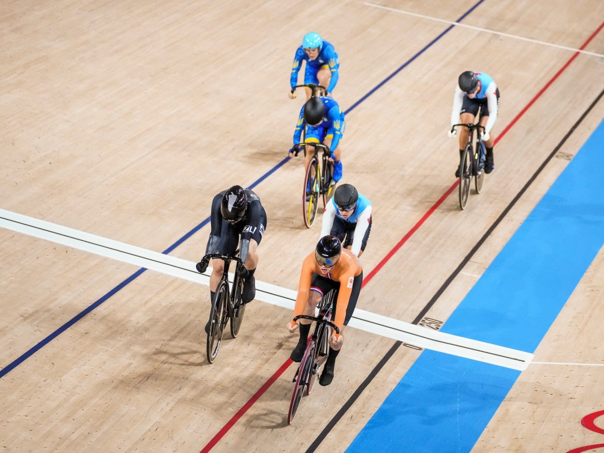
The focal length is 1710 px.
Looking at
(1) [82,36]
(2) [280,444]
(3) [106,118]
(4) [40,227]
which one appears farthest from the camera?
(1) [82,36]

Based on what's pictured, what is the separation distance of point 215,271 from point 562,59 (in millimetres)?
12401

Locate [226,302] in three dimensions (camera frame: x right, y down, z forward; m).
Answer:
(-0.53, 0.54, 12.05)

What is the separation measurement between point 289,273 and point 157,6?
1103cm

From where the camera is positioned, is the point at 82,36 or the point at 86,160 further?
the point at 82,36

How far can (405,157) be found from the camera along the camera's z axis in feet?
59.6

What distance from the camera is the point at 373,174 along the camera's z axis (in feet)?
57.3

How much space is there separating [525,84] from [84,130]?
6.26 metres

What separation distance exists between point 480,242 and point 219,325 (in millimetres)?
4104

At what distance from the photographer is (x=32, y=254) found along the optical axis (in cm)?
1423

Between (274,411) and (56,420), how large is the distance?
1473mm

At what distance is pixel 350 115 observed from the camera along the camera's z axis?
19.6 m

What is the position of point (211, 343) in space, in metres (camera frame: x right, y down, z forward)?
(-0.63, 0.81, 11.87)

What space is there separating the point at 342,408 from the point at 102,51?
11032 millimetres

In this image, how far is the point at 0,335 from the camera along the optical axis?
40.7 ft

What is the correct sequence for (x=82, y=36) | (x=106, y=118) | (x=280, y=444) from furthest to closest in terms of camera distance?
1. (x=82, y=36)
2. (x=106, y=118)
3. (x=280, y=444)

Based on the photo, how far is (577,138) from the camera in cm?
1938

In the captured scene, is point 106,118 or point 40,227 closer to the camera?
point 40,227

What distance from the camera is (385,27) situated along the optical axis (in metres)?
24.4

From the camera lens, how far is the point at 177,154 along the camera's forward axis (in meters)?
17.6

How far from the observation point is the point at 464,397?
1196cm

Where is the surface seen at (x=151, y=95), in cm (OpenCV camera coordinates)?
(-175, -152, 1982)
